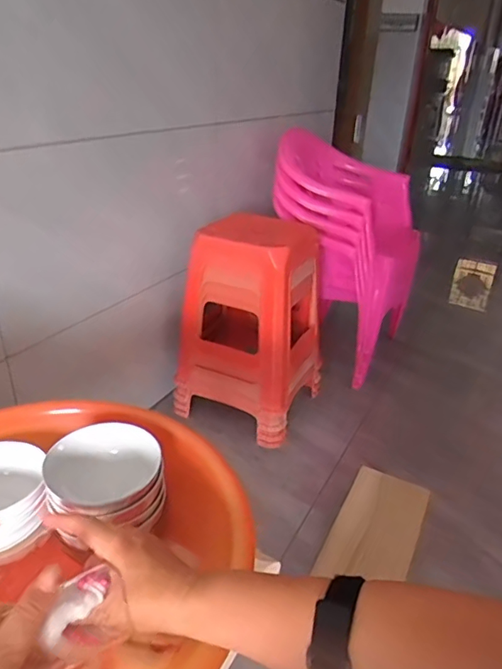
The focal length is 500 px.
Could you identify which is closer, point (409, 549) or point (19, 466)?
point (19, 466)

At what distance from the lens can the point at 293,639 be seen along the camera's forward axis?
315 millimetres

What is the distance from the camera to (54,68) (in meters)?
1.174

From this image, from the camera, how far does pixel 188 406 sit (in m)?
1.509

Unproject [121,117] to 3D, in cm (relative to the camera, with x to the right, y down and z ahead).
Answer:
(-34.2, -57.0, 131.5)

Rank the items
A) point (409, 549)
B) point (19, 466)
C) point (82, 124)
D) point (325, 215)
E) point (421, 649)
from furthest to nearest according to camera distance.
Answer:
point (325, 215) > point (82, 124) > point (409, 549) > point (19, 466) > point (421, 649)

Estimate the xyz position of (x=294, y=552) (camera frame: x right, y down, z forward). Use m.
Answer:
(0.097, 0.489, 1.121)

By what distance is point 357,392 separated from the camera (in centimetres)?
166.0

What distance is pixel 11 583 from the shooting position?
1.639 feet

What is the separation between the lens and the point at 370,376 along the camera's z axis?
1.673m

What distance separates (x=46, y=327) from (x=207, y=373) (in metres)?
0.454

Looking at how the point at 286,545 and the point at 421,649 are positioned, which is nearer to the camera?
the point at 421,649

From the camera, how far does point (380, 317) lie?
5.741ft

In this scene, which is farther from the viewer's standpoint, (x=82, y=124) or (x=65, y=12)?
(x=82, y=124)

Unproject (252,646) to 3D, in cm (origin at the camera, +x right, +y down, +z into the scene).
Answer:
(0.1, 20.3, 32.6)

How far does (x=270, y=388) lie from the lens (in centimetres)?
138.2

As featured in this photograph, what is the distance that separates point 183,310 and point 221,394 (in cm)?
26.7

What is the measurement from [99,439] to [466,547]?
40.64 inches

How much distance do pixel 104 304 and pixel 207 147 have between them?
69.4 cm

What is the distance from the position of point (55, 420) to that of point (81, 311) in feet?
2.399

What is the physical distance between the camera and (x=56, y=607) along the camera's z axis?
340 mm

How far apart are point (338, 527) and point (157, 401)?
0.692 meters

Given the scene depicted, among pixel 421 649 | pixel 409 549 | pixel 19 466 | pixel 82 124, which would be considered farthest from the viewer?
pixel 82 124
